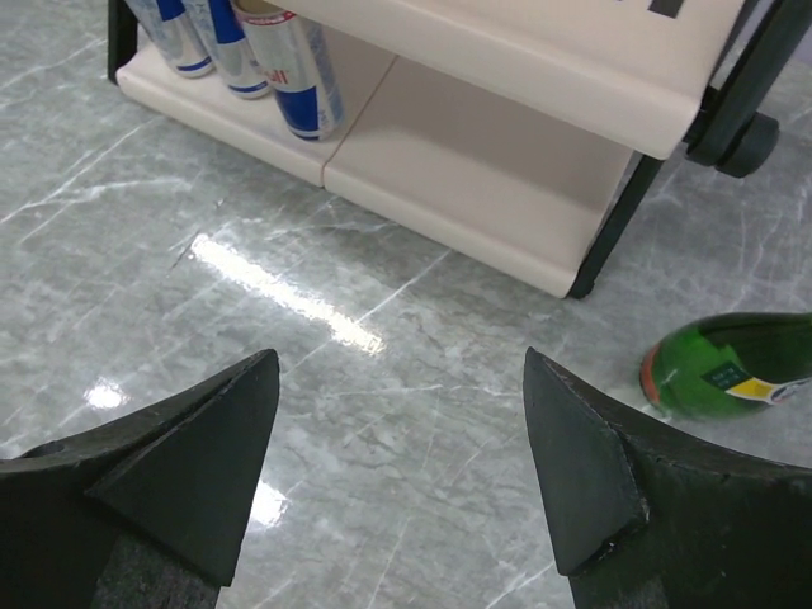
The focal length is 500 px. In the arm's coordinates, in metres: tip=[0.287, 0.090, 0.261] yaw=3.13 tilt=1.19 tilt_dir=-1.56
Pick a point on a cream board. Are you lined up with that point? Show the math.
Cream board: at (615, 69)
Spot straight below the gripper: (427, 424)
Error right in the picture ~ 0.088 m
Error up in the picture ~ 0.127 m
Picture right, in the arm's axes = (cos(yaw), sin(yaw)) = (cos(3.13), sin(3.13)) = (-1.000, 0.012)
Picture up, in the arm's axes = (-sin(yaw), cos(yaw)) = (-0.012, -1.000)
Move = error right * picture right + error up * picture up = 0.088 * (-1.000, 0.012) + 0.127 * (-0.012, -1.000) = (-0.090, -0.126) m
Target = tip + move = (0.287, 0.090) + (-0.090, -0.126) = (0.197, -0.036) m
Length of the move = sqrt((-0.090)**2 + (-0.126)**2) = 0.155 m
Lined up (within 0.02 m)? 0.155 >= 0.02, so no
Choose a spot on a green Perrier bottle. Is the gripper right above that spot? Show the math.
Green Perrier bottle: at (731, 364)
Spot straight below the gripper: (427, 424)
Error right in the picture ~ 0.179 m
Error up in the picture ~ 0.025 m
Picture right, in the arm's axes = (cos(yaw), sin(yaw)) = (cos(3.13), sin(3.13)) = (-1.000, 0.012)
Picture up, in the arm's axes = (-sin(yaw), cos(yaw)) = (-0.012, -1.000)
Move = error right * picture right + error up * picture up = 0.179 * (-1.000, 0.012) + 0.025 * (-0.012, -1.000) = (-0.179, -0.023) m
Target = tip + move = (0.287, 0.090) + (-0.179, -0.023) = (0.108, 0.067) m
Length of the move = sqrt((-0.179)**2 + (-0.023)**2) = 0.180 m
Lined up (within 0.02 m)? 0.180 >= 0.02, so no
